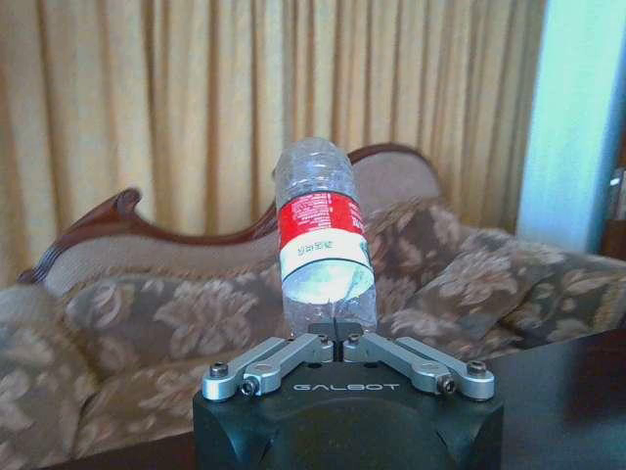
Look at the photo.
Operator: I'd like to know the distance between pixel (408, 51) and pixel (463, 106). Report lengths in centimetres.
Robot: 51 centimeters.
Operator: Give the depth of pixel (459, 182) relative to the camera. Report lengths in centimetres.
Robot: 251 centimeters.
Operator: Checking: how far is pixel (463, 106) from my camera right now? Report lengths in centimetres.
Robot: 243 centimeters.
Operator: is pixel (160, 407) closer than 170 centimeters to the camera
Yes or no?
Robot: Yes.
Operator: Distance from pixel (459, 182) to pixel (501, 44)? Report lengths in centimetres.
Robot: 94 centimeters.
Operator: Is it pixel (408, 51) or pixel (11, 217) that's farther from the camera?
Robot: Pixel (408, 51).
